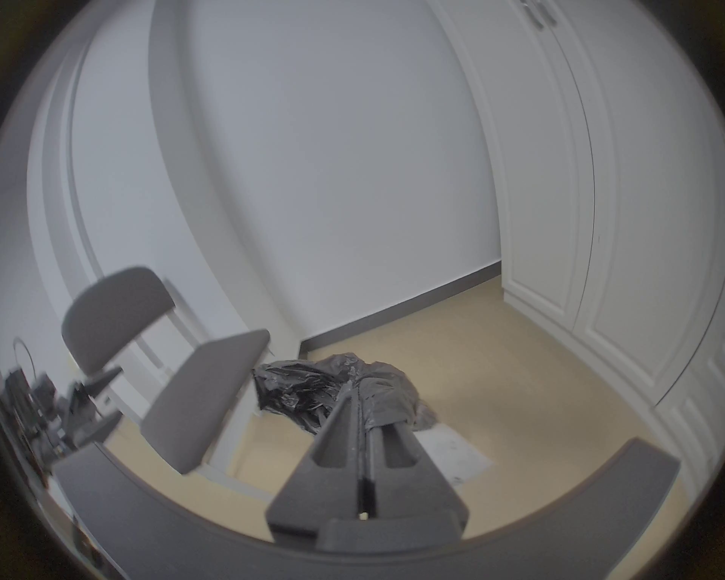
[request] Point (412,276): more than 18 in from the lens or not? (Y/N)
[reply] Y
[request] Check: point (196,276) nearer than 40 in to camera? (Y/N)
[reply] Y
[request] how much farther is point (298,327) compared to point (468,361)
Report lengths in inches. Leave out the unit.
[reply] 12.2
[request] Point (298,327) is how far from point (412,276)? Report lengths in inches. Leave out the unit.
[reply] 25.3
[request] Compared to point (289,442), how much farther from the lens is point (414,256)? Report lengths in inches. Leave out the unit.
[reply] 12.3
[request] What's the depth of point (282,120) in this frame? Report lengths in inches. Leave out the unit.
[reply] 23.0
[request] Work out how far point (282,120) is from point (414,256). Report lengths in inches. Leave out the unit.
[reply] 32.7
